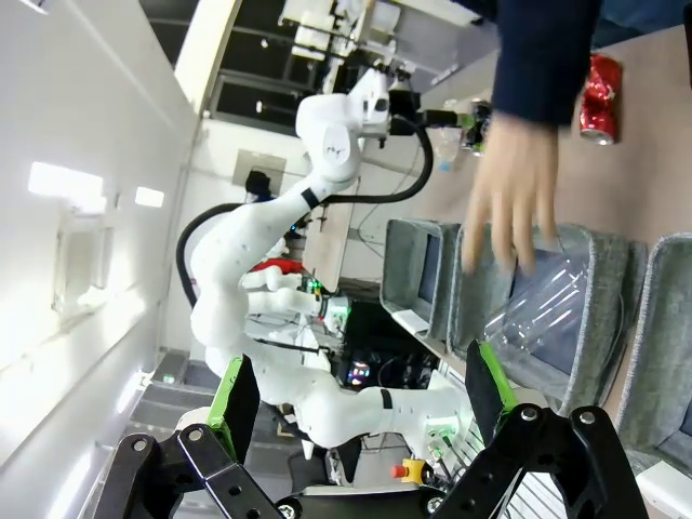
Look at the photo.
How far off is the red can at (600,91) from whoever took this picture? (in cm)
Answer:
~38.8 centimetres.
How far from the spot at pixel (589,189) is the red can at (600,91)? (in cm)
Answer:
~13.5 centimetres.
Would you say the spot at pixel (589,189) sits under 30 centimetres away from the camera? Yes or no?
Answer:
No.
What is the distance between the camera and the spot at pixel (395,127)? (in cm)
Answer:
~68.0 centimetres.
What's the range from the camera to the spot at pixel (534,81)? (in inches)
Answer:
~11.5 inches.
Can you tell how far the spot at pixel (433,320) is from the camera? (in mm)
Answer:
~668 millimetres.
